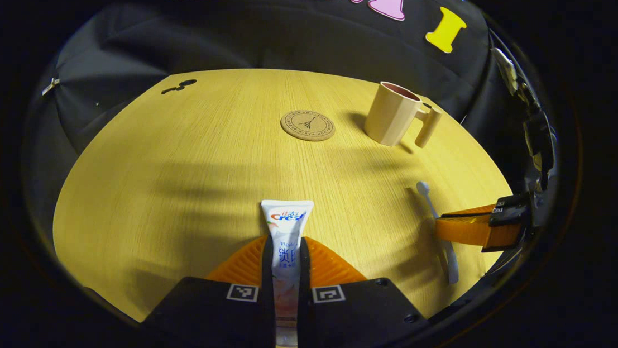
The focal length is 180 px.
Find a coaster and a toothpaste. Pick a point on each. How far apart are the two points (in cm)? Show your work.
Coaster: pixel (307, 125), depth: about 28.4 cm
Toothpaste: pixel (285, 213), depth: about 14.9 cm
Gap in the image plane: about 12.3 cm
Depth gap = 28.4 - 14.9 = 13.5 cm
Straight-line distance = sqrt(gap in the image plane^2 + depth gap^2) = sqrt(12.3^2 + 13.5^2) = 18.3 cm
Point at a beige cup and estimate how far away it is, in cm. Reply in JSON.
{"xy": [397, 104], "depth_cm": 22.2}
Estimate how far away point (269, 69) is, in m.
0.516
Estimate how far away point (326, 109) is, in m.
0.343
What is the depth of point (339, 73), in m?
0.535
